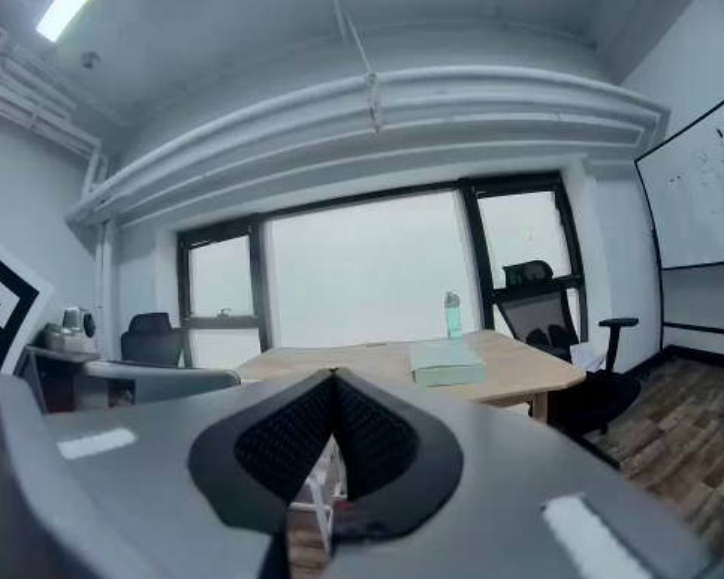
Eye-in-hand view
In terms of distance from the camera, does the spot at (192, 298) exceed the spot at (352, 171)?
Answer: Yes.
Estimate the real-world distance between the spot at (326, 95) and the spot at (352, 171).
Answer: Around 1.8 feet.
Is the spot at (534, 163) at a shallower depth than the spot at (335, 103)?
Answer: No.
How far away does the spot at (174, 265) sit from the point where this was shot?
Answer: Around 5.5 feet.
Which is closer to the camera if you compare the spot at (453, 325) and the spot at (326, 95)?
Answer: The spot at (326, 95).
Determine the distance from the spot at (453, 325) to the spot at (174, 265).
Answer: Around 7.5 feet.
